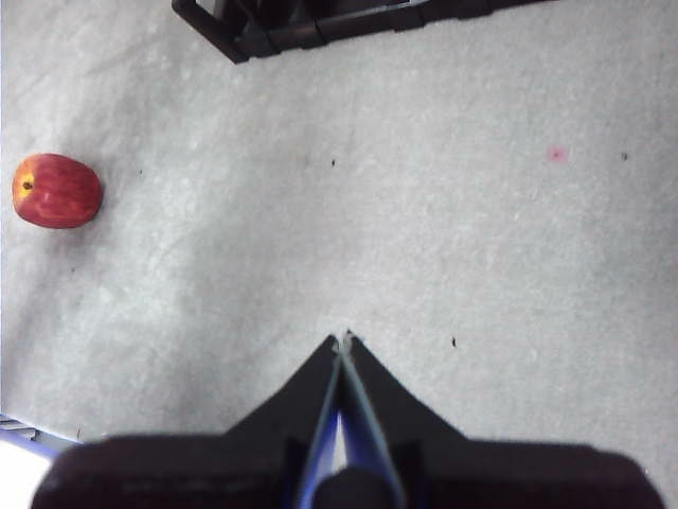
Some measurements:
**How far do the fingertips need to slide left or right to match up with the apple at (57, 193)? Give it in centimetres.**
26.5 centimetres left

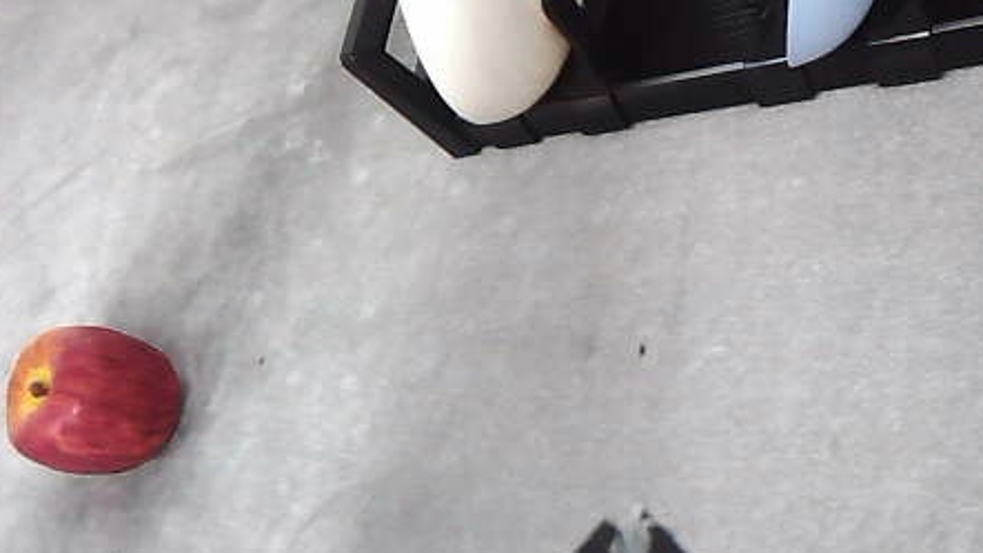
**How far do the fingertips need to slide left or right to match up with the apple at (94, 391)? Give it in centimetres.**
25.3 centimetres left

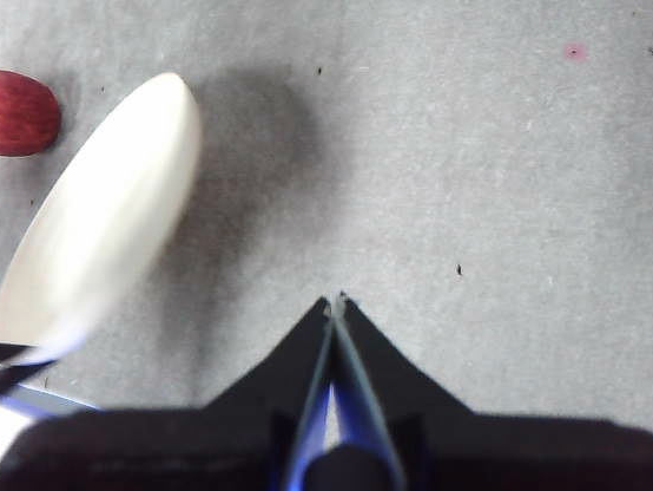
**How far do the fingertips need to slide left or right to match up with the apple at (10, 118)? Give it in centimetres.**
26.8 centimetres left

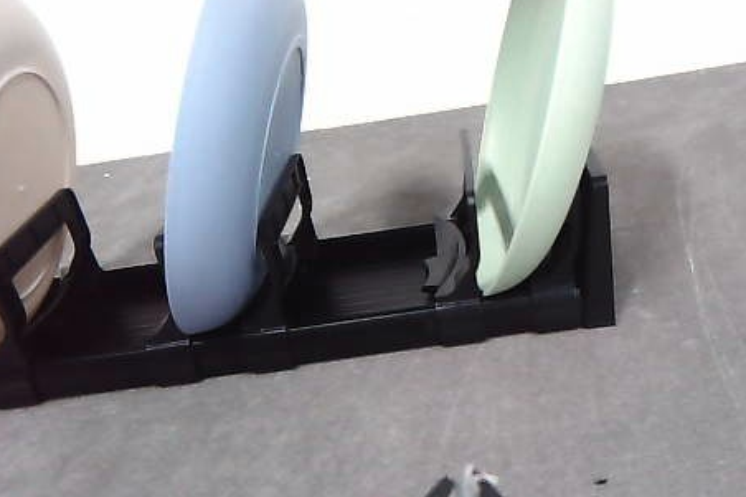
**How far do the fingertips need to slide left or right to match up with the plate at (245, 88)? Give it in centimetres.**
9.0 centimetres left

